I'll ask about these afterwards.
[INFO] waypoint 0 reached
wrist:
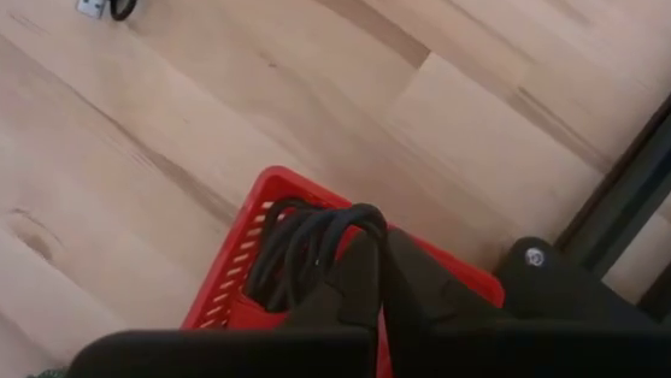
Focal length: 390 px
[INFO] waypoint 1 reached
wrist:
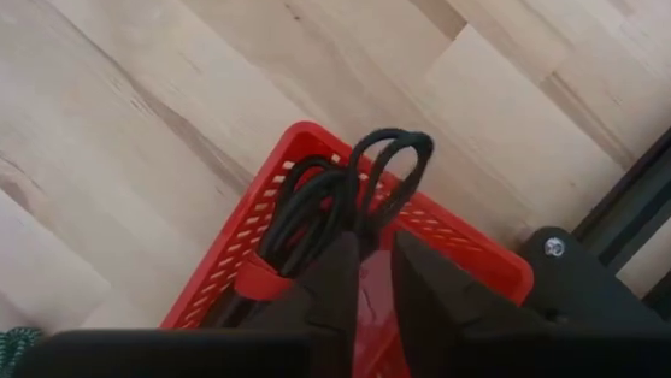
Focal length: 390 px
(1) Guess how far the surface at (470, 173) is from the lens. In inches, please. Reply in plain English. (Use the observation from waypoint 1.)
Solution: It's roughly 8.1 inches from the lens.
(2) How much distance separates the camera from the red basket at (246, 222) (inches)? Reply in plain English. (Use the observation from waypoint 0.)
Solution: 6.6 inches from the camera.
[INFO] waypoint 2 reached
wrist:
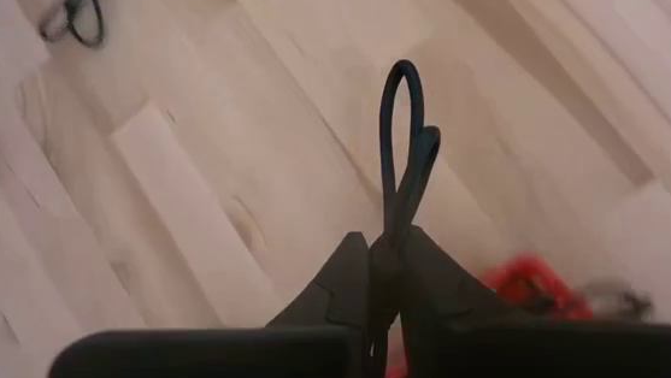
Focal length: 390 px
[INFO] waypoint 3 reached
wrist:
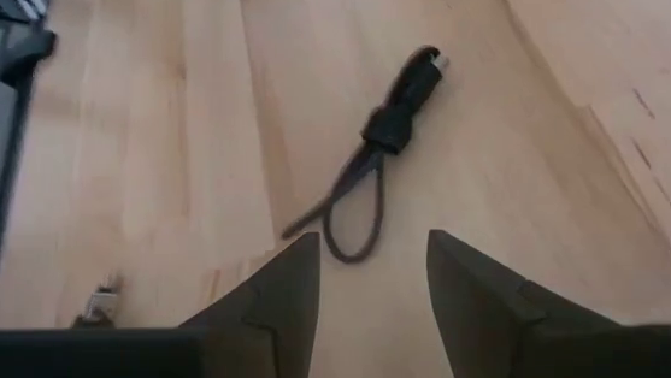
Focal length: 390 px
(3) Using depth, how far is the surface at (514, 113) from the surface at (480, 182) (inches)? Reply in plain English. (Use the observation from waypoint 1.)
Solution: It comes to 1.6 inches.
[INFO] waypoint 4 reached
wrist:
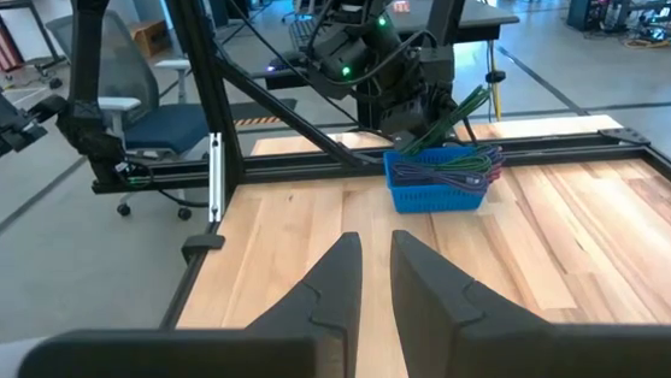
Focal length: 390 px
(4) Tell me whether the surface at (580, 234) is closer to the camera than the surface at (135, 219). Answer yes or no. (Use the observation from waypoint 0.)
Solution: yes
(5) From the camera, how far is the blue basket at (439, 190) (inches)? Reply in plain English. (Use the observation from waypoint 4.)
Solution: Its depth is about 22.5 inches.
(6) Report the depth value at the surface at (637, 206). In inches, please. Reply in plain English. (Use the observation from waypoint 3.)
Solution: I'd say 5.3 inches.
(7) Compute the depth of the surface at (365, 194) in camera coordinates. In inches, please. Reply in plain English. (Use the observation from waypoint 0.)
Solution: I'd estimate 8.6 inches.
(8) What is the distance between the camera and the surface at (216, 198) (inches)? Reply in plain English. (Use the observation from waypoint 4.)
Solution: Depth: 25.7 inches.
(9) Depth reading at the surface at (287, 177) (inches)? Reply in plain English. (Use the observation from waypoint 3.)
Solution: I'd estimate 7.6 inches.
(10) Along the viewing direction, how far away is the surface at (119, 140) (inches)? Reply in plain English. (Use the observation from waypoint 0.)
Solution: It's about 9.0 inches away.
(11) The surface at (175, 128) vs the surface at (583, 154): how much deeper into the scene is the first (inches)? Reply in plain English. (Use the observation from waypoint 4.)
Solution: The surface at (175, 128) sits 51.3 inches further back.
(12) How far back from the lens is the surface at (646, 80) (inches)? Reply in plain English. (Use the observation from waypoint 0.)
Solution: Roughly 8.1 inches from the viewpoint.
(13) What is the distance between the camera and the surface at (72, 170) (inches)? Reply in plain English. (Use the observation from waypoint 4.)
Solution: Roughly 108.7 inches.
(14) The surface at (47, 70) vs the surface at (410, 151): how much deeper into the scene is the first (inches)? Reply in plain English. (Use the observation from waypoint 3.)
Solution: 5.8 inches.
